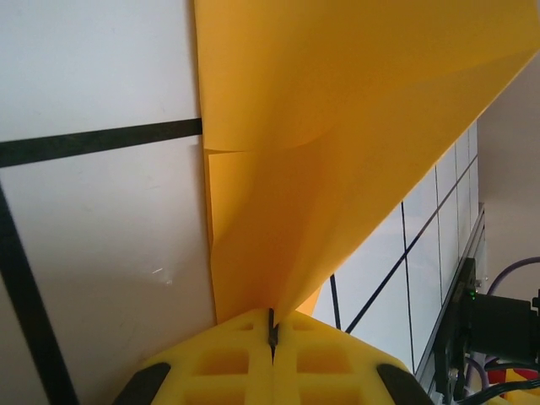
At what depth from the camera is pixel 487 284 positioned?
2.082ft

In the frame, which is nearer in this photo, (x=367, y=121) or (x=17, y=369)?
(x=17, y=369)

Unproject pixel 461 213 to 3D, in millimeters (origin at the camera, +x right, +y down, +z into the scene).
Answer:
(238, 12, 408)

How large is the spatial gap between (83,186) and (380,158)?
0.064m

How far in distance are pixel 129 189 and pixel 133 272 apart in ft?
0.058

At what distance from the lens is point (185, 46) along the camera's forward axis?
7.9 centimetres

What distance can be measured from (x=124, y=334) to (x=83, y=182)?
32 millimetres

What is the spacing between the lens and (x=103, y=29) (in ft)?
0.211

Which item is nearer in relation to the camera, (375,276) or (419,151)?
(419,151)

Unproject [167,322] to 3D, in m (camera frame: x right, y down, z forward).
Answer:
(-0.023, 0.027, 0.077)

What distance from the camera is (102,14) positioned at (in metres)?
0.064

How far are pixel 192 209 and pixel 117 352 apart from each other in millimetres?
35

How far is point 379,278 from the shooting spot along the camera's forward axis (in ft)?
0.605

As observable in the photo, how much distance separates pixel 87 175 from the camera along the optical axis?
0.062 m

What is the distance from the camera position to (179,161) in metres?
0.079

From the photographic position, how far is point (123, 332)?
6.9cm

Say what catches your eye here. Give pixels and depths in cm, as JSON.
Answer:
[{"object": "sheet", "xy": [338, 126], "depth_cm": 8.7}]
